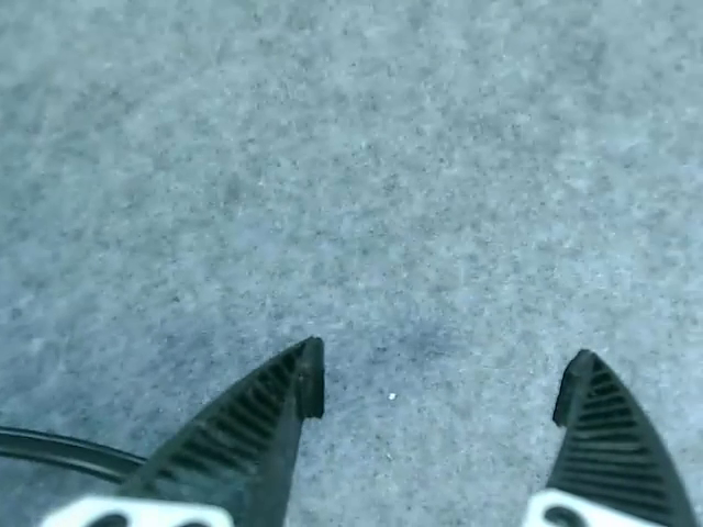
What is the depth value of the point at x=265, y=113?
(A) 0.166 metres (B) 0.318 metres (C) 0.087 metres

A

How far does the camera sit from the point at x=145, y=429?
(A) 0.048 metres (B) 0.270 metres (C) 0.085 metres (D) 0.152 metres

D

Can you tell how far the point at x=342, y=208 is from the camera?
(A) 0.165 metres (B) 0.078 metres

A

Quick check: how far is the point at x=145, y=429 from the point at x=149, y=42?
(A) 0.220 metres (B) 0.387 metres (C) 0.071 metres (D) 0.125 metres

D

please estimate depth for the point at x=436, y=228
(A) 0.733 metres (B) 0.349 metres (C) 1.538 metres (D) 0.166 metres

D

